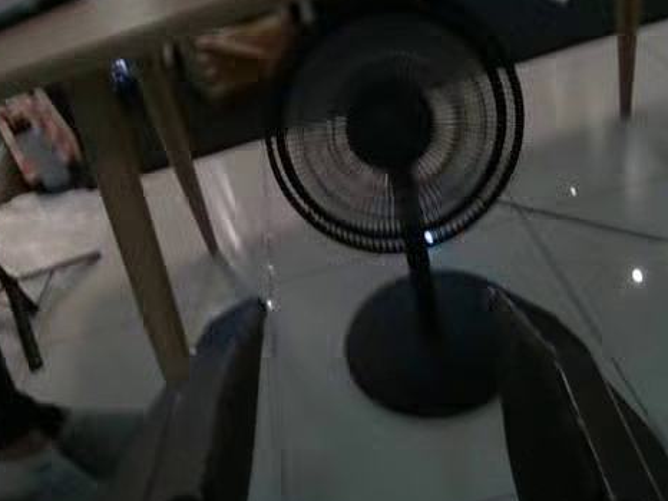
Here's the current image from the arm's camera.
Guess how far the point at <622, 50> is from the lens. Use inches. Digits only.
51.3
Roughly how much farther back than the point at <205, 385> is the point at <350, 128> (inches)? Digits only.
29.5
Is the camera more than 50 inches away from the point at <318, 63>? True or false?
false
